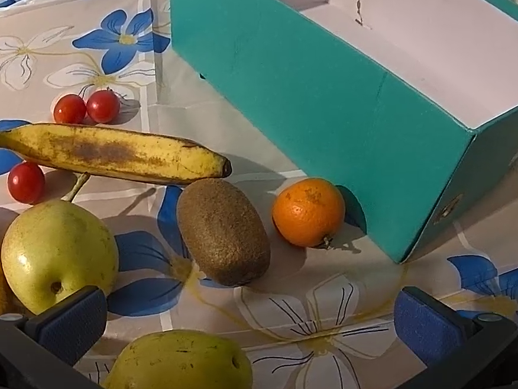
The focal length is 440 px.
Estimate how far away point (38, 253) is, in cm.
19.0
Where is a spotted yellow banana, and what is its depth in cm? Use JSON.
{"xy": [97, 150], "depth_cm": 27.0}
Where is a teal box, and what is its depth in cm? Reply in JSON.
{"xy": [396, 78], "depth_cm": 20.0}
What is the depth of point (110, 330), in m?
0.220
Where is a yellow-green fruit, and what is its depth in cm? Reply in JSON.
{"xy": [58, 249], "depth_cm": 19.3}
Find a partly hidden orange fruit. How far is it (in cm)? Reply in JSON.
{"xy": [307, 209], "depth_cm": 24.1}
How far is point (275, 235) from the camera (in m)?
0.271
